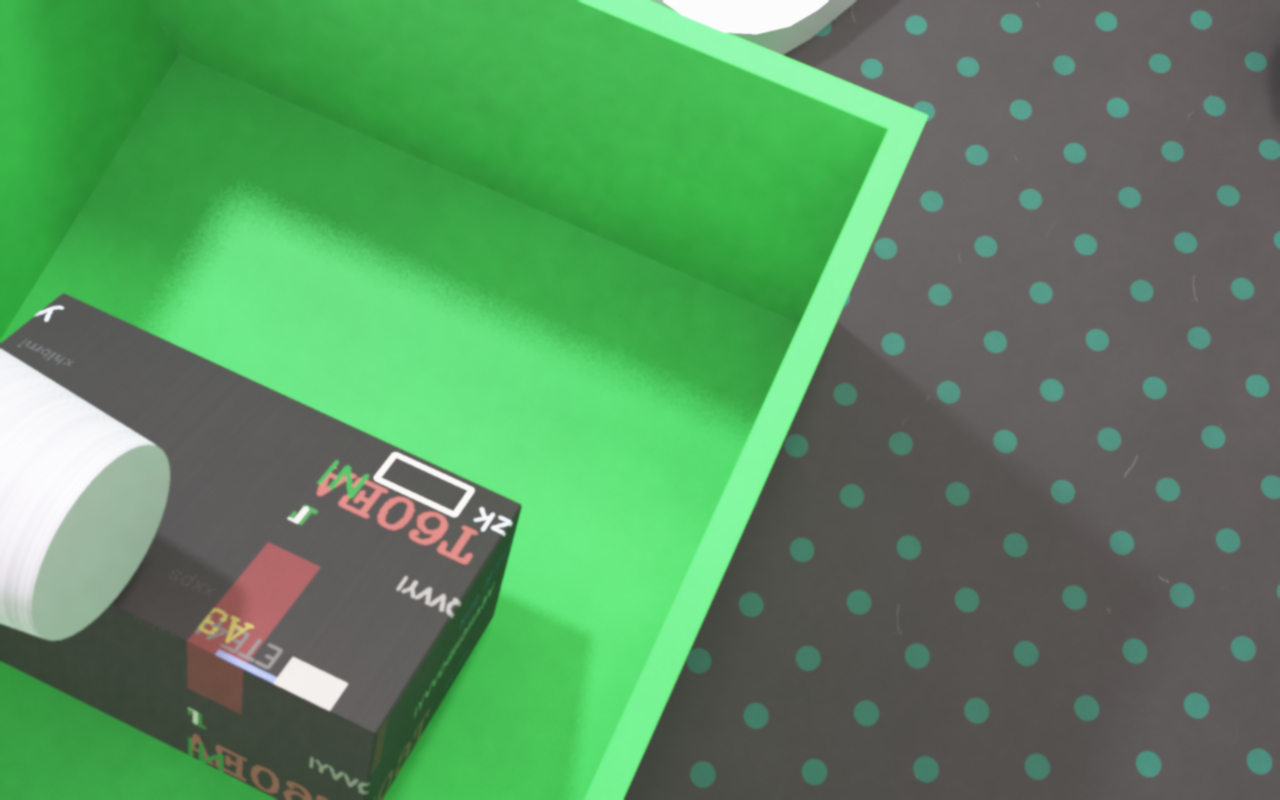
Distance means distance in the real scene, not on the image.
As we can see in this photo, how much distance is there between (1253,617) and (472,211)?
336mm

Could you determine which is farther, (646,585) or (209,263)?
(209,263)

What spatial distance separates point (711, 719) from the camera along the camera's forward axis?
0.481 meters

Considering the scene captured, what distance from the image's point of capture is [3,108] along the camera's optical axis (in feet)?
1.508

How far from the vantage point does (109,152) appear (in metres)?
0.532

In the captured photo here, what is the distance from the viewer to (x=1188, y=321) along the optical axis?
0.523 m

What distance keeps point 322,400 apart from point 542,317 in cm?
9.0

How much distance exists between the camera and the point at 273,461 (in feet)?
1.407

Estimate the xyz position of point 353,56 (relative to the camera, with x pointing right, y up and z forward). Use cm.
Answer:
(-10.2, 12.2, 47.2)

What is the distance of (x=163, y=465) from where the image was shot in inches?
14.28

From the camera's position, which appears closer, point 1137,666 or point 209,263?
point 1137,666

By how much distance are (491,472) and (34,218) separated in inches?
7.82

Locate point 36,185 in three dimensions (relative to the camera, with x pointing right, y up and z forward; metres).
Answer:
(-0.226, 0.080, 0.496)

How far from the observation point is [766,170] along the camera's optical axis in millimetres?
412

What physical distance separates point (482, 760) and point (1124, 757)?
231 millimetres

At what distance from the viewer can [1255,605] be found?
19.41 inches

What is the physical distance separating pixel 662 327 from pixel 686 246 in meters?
0.037

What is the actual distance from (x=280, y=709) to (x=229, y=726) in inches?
1.11

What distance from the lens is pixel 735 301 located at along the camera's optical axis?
521mm

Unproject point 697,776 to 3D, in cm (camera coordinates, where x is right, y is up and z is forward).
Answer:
(2.1, -13.5, 47.6)
